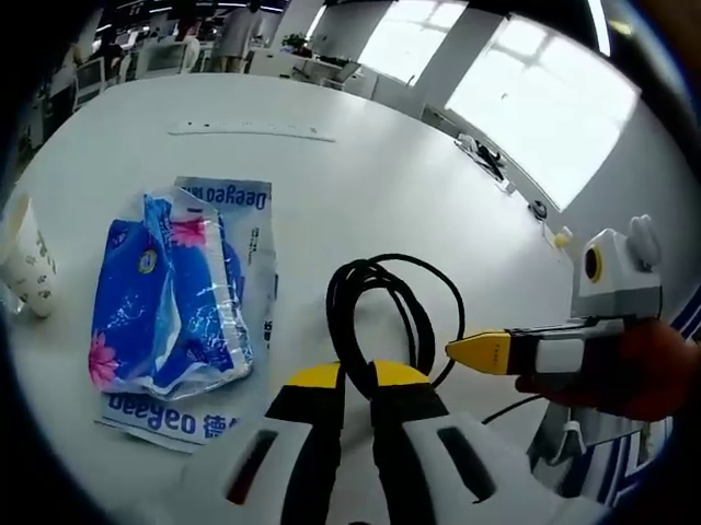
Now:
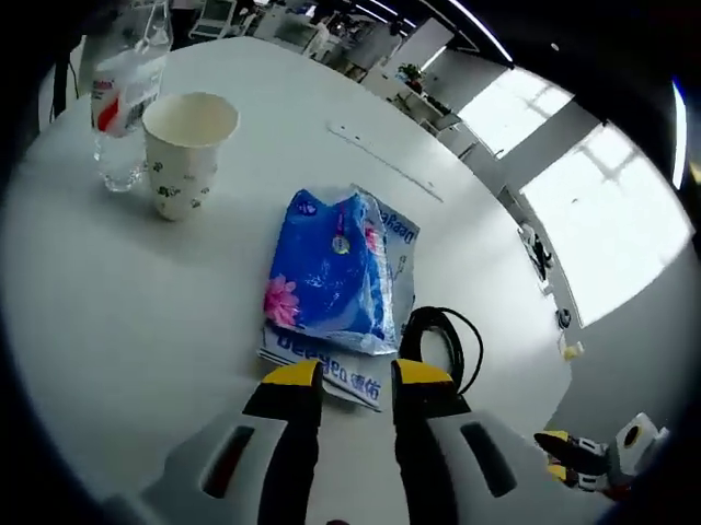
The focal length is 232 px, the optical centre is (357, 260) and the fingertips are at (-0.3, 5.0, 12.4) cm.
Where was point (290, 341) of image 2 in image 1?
[121, 400]
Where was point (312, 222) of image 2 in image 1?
[122, 251]
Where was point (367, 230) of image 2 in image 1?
[194, 222]
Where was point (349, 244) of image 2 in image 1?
[156, 255]
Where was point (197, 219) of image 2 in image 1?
[59, 303]
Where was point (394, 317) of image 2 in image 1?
[248, 318]
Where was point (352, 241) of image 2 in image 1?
[157, 251]
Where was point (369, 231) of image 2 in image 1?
[198, 222]
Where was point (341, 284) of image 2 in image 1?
[146, 312]
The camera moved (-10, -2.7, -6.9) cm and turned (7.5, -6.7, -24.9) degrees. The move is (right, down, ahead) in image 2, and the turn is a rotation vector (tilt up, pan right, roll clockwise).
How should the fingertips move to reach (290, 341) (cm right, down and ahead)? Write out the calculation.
Match in image 1: (121, 400)
Lens distortion: too large to triangulate
Depth ≈ 13.3 cm
Right of the camera ≈ -4.1 cm
Down from the camera ≈ 5.0 cm
From the fingertips = (right, down, depth) − fingertips = (-4.1, 5.0, 13.3) − (-0.3, 5.0, 12.4) = (-3.8, 0.0, 0.9) cm
Between the fingers? maybe
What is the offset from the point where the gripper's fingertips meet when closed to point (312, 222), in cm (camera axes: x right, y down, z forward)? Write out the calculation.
Match in image 1: (122, 251)
Lens distortion: too large to triangulate
Depth ≈ 18.8 cm
Right of the camera = (x − centre x) × depth ÷ focal length = (312 − 357) × 18.8 ÷ 232 = -3.6 cm
Down from the camera = (y − centre y) × depth ÷ focal length = (222 − 260) × 18.8 ÷ 232 = -3.1 cm
From the fingertips = (right, down, depth) − fingertips = (-3.6, -3.1, 18.8) − (-0.3, 5.0, 12.4) = (-3.3, -8.1, 6.4) cm
Between the fingers? no
